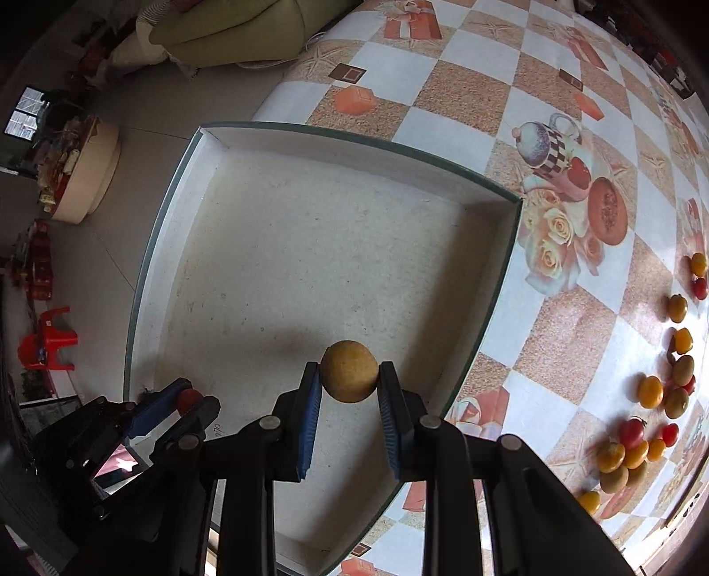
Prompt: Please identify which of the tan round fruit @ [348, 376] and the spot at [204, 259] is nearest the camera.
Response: tan round fruit @ [348, 376]

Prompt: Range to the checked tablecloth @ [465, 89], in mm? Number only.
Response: 141

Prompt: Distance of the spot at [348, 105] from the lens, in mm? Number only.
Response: 159

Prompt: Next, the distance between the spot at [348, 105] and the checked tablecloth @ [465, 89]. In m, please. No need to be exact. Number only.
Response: 0.09

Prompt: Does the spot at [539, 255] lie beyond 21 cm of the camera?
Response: nope

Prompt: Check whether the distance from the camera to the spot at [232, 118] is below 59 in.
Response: yep

